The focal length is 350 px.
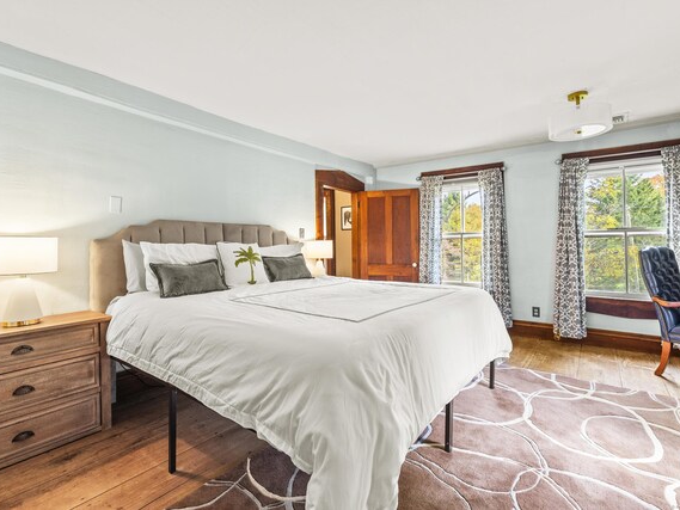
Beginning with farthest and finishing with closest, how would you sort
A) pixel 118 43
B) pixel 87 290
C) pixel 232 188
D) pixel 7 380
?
pixel 232 188
pixel 87 290
pixel 118 43
pixel 7 380

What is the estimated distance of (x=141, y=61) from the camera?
2.48 metres

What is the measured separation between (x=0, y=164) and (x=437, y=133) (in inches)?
157

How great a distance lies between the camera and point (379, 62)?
2536 mm

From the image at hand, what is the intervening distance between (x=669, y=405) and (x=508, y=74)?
8.96ft

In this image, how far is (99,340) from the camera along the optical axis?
225 centimetres

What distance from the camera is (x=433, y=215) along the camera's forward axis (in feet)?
17.0

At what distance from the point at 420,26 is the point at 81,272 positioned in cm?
293

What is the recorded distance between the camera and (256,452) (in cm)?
203

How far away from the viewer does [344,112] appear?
11.5 feet

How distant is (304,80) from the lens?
2.80 meters

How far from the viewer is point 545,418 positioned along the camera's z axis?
2.42 meters

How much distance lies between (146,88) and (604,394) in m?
4.49

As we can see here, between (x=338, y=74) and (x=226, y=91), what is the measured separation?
1.00 meters

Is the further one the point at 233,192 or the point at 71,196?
the point at 233,192

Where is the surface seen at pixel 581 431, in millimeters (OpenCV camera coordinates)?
(1525, 1119, 2258)

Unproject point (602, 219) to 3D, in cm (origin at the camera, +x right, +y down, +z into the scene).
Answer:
(316, -43, 430)

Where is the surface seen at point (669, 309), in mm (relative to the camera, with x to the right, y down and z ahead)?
(2914, 487, 3178)

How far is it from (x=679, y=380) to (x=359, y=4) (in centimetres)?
393

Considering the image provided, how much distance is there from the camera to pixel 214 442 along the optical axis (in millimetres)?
2127

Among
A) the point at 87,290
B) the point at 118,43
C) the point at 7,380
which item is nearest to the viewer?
the point at 7,380

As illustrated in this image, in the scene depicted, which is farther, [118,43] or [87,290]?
[87,290]

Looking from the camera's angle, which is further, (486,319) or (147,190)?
(147,190)
